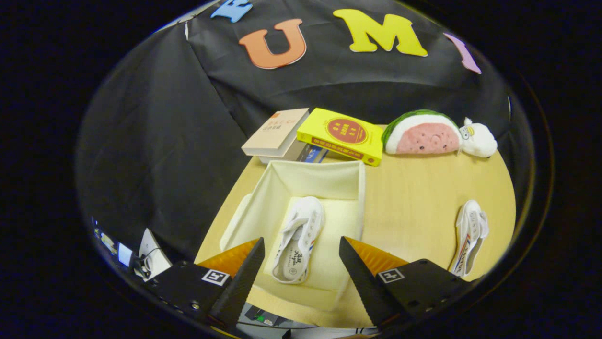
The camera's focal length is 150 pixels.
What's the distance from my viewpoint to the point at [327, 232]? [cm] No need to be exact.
32 cm.
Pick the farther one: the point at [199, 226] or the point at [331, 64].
The point at [199, 226].
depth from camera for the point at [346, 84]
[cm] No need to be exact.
57 cm.
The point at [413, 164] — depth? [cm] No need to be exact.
39 cm.
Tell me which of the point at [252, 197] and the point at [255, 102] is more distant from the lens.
The point at [255, 102].
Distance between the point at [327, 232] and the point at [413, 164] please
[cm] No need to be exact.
35 cm.
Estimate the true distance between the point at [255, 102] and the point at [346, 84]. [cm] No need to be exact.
49 cm.
